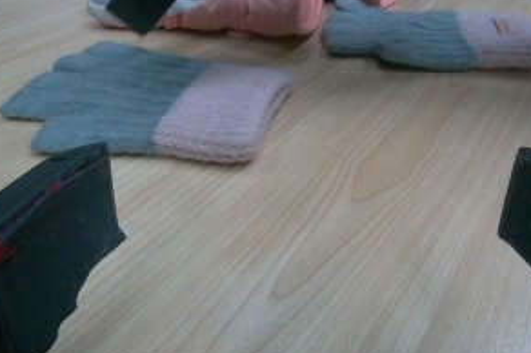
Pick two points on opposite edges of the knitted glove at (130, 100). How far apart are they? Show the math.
True span: about 15.4 cm
Edge pixels: (18, 93), (275, 109)
Span in the image = sqrt((275 - 18)^2 + (109 - 93)^2) = 257 px
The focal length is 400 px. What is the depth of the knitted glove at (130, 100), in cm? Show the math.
Distance from the camera = focal length * true span / span in the image = 400 * 15.4 / 257 = 24.0 cm
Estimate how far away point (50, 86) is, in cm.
23.9
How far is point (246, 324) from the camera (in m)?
0.13
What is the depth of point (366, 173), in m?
0.19
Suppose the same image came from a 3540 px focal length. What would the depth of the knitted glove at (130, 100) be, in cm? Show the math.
Distance from the camera = focal length * true span / span in the image = 3540 * 15.4 / 257 = 212.1 cm
